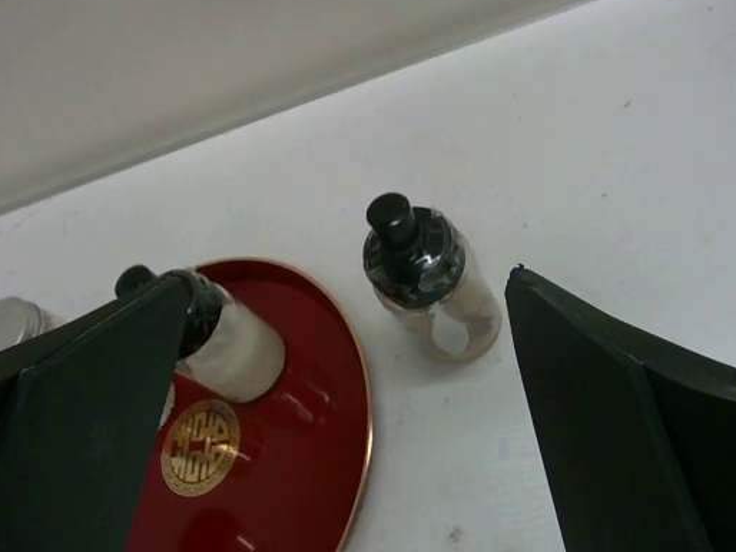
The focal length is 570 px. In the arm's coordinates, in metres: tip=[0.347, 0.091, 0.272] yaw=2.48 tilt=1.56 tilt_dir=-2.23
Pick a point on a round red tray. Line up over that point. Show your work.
Round red tray: at (264, 473)
Going straight down, the gripper lands at: (528, 495)
Gap right in the picture ≈ -0.178 m
Gap up in the picture ≈ 0.030 m
Picture right, in the arm's axes = (cos(yaw), sin(yaw)) = (cos(2.48), sin(2.48)) = (-0.789, 0.614)
Picture up, in the arm's axes = (-sin(yaw), cos(yaw)) = (-0.614, -0.789)
Move = gap right * picture right + gap up * picture up = -0.178 * (-0.789, 0.614) + 0.030 * (-0.614, -0.789) = (0.122, -0.133) m
New position = tip + move = (0.347, 0.091) + (0.122, -0.133) = (0.469, -0.042) m
Distance to move = sqrt(0.122^2 + (-0.133)^2) = 0.180 m
Lined up before the move (within 0.02 m)? 0.180 >= 0.02, so no
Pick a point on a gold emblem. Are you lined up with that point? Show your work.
Gold emblem: at (204, 438)
Going straight down, the gripper lands at: (528, 495)
Gap right in the picture ≈ -0.234 m
Gap up in the picture ≈ 0.061 m
Picture right, in the arm's axes = (cos(yaw), sin(yaw)) = (cos(2.48), sin(2.48)) = (-0.789, 0.614)
Picture up, in the arm's axes = (-sin(yaw), cos(yaw)) = (-0.614, -0.789)
Move = gap right * picture right + gap up * picture up = -0.234 * (-0.789, 0.614) + 0.061 * (-0.614, -0.789) = (0.147, -0.192) m
New position = tip + move = (0.347, 0.091) + (0.147, -0.192) = (0.494, -0.101) m
Distance to move = sqrt(0.147^2 + (-0.192)^2) = 0.242 m
Lined up (within 0.02 m)? 0.242 >= 0.02, so no
